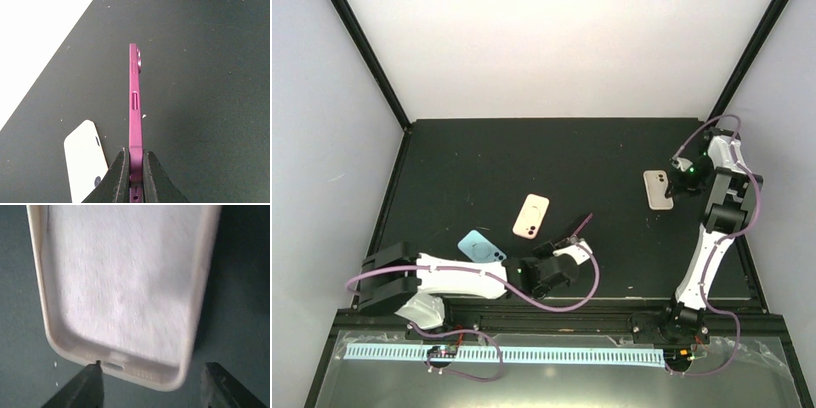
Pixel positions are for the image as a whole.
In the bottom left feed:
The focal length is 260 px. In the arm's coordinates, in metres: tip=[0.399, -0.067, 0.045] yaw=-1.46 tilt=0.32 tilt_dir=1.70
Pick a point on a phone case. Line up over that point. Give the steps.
Phone case: pixel (125, 252)
Spot straight below the gripper: (171, 331)
Offset right in the picture ≈ -0.022 m
Offset up in the picture ≈ 0.036 m
Picture right, in the arm's axes = (cos(yaw), sin(yaw)) = (cos(-1.46), sin(-1.46)) = (0.111, -0.994)
Picture up, in the arm's axes = (-sin(yaw), cos(yaw)) = (0.994, 0.111)
Move = offset right × picture right + offset up × picture up = -0.022 × (0.111, -0.994) + 0.036 × (0.994, 0.111) = (0.033, 0.026) m
New position = tip + move = (0.399, -0.067) + (0.033, 0.026) = (0.432, -0.041) m
Length of the move = √(0.033² + 0.026²) = 0.042 m
Already lined up (within 0.02 m)? 0.042 ≥ 0.02, so no
